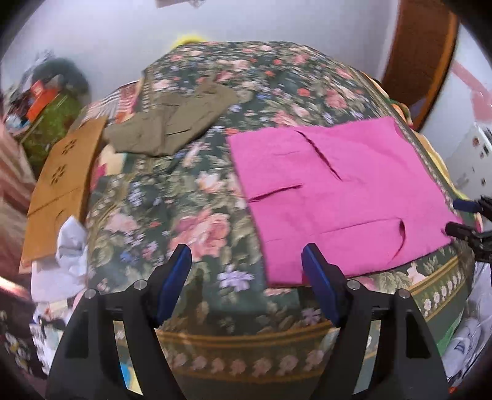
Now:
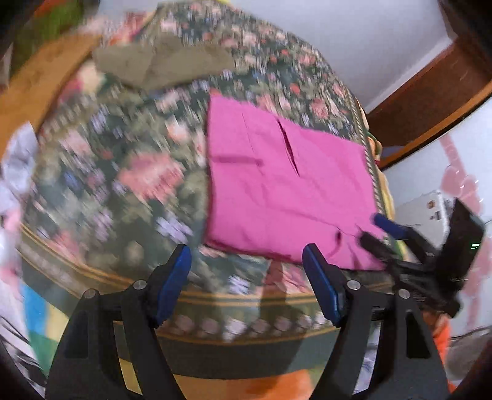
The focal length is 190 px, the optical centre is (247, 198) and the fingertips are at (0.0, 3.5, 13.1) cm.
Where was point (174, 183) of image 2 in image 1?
[221, 234]
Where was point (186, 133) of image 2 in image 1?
[218, 180]
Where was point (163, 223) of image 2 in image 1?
[222, 276]
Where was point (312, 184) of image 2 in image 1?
[357, 183]
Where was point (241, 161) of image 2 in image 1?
[278, 190]
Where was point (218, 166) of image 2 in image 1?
[257, 204]
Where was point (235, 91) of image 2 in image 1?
[249, 121]
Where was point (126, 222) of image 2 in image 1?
[188, 284]
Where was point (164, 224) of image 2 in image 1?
[223, 276]
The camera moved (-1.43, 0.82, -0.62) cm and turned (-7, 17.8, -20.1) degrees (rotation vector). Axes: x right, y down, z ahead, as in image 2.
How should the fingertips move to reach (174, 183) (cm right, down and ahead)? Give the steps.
Match in image 1: (221, 234)
Lens distortion: too large to triangulate
Estimated depth: about 16.7 cm
Right of the camera: about -6.8 cm
Down from the camera: about -1.3 cm
From the fingertips = (right, down, depth) - fingertips = (-6.8, -1.3, 16.7) - (0.0, 3.5, 13.1) = (-6.8, -4.8, 3.6) cm
Would closing now pinch that exact spot? no
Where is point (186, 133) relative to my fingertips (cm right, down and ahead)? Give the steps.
Match in image 1: (218, 180)
Lens distortion: too large to triangulate
Estimated depth: about 20.9 cm
Right of the camera: about -7.3 cm
Down from the camera: about -7.8 cm
From the fingertips = (right, down, depth) - fingertips = (-7.3, -7.8, 20.9) - (0.0, 3.5, 13.1) = (-7.3, -11.3, 7.8) cm
Would closing now pinch that exact spot? no
